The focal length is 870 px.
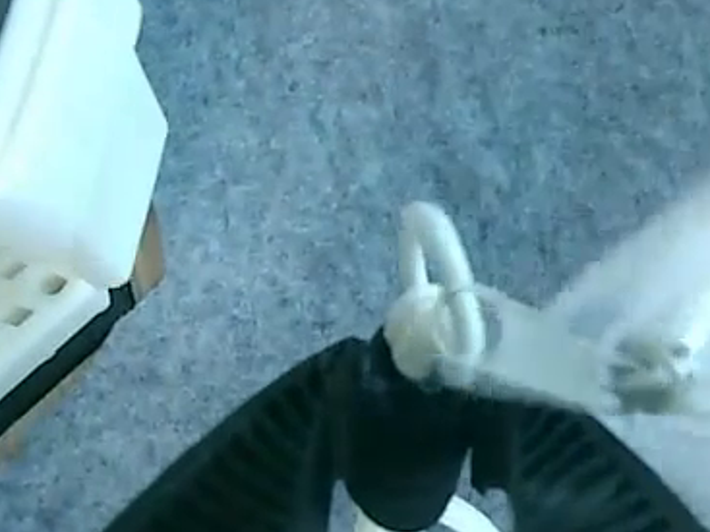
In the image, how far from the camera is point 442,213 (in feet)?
0.731

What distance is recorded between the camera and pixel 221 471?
0.348 feet

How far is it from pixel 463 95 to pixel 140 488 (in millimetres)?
124

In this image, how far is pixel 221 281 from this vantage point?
0.713 feet

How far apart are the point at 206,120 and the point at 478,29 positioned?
0.078 meters

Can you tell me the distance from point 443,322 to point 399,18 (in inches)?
5.57

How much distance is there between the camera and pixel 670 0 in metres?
0.244

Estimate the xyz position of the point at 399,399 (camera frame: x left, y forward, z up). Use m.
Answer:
(-0.006, 0.123, -0.019)

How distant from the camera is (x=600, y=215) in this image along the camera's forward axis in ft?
0.742

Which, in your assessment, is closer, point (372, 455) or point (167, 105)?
point (372, 455)

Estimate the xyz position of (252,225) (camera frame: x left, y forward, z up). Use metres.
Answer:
(0.025, 0.221, 0.010)

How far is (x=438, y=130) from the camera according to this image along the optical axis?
23.0 centimetres

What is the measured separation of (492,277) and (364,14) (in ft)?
0.265

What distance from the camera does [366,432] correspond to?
0.125m

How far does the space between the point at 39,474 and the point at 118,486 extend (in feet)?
0.055

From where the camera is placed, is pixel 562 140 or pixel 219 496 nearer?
pixel 219 496

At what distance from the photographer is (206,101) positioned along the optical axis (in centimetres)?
22.8

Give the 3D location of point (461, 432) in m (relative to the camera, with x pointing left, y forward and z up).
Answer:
(-0.015, 0.125, -0.024)

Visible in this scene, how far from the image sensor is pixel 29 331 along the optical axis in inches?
7.59

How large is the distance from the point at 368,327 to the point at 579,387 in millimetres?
97

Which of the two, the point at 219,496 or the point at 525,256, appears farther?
the point at 525,256
